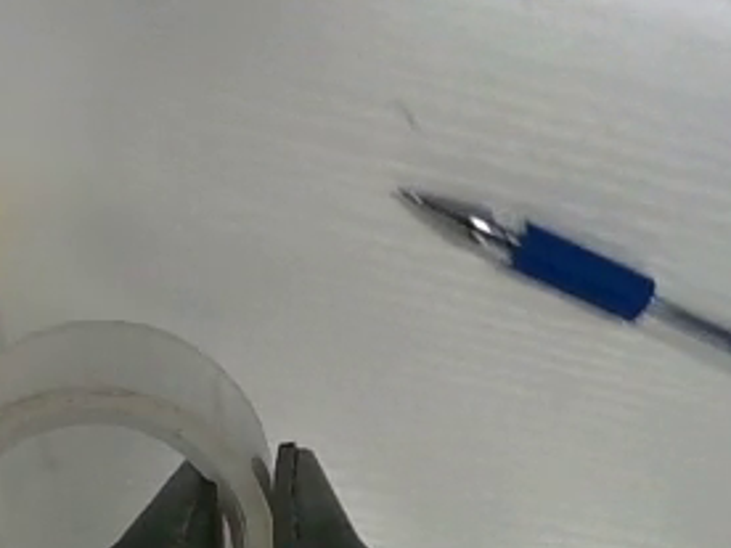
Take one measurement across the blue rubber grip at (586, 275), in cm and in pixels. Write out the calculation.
True size ≈ 2.9 cm
Endpoints: (519, 245), (647, 303)
Apparent size = √((647 − 519)² + (303 − 245)²) = 141 px
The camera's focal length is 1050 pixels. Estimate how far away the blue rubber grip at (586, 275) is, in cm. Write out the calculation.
Distance from the camera = focal length × true size / apparent size = 1050 × 2.9 / 141 = 21.6 cm
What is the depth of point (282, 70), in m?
0.212
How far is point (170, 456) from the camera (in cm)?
23.0
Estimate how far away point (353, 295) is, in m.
0.221
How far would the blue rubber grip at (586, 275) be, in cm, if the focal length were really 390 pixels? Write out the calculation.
Distance from the camera = focal length × true size / apparent size = 390 × 2.9 / 141 = 8.0 cm
